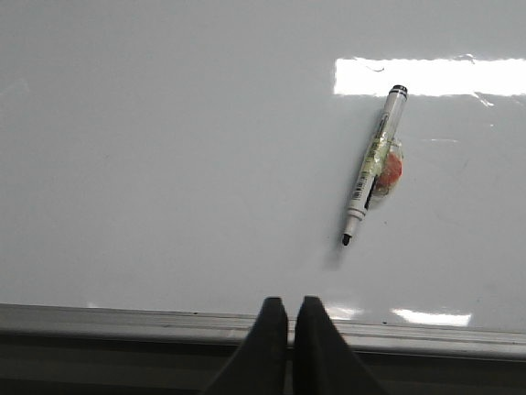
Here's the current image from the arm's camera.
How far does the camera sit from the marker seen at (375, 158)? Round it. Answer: 0.34 meters
